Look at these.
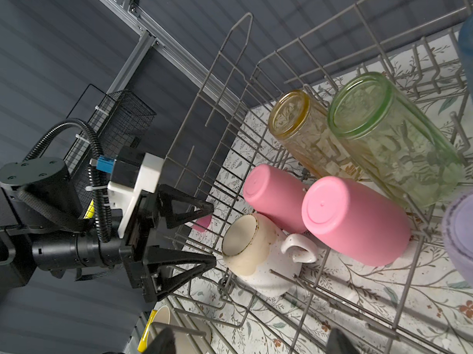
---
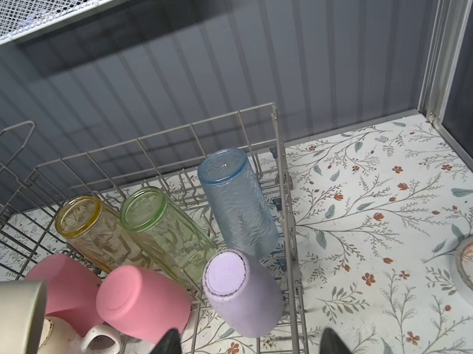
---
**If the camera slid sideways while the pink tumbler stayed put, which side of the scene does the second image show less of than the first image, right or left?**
left

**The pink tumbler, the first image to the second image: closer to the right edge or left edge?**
left edge

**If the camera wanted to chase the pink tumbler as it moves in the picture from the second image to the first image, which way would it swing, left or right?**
right

